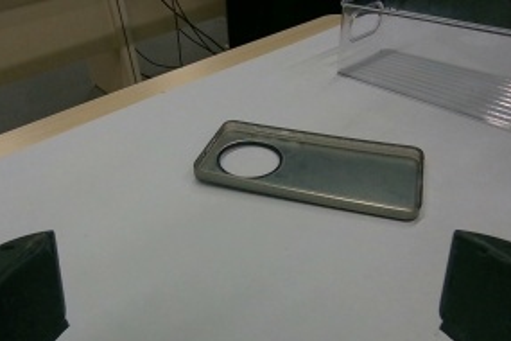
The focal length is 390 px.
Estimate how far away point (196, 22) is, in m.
1.71
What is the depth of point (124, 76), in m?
1.74
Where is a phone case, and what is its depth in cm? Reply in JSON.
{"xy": [316, 169], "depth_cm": 30.6}
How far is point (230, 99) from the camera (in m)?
0.41
